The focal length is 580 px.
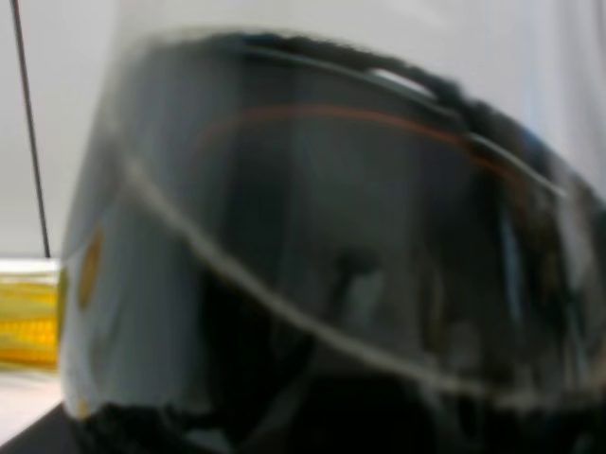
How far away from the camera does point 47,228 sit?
363mm

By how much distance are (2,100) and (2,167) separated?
0.044 metres

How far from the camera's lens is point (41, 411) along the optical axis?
0.982 ft

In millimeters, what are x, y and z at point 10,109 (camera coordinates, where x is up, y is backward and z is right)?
(62, -303, -153)

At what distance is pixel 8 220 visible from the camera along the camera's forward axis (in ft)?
1.156

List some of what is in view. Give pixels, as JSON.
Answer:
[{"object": "dark bottle", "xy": [331, 264]}]

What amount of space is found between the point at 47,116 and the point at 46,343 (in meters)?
0.120

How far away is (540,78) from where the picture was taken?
1.204 ft

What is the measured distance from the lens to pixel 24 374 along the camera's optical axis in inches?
12.38

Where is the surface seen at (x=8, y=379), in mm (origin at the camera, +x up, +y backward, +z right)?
(-81, -309, -157)

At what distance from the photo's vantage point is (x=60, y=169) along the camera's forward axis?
337 mm

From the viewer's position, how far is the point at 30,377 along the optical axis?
1.028ft

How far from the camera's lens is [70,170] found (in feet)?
1.115

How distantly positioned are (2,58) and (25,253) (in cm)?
13.8

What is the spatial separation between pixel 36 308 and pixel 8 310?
0.042 feet
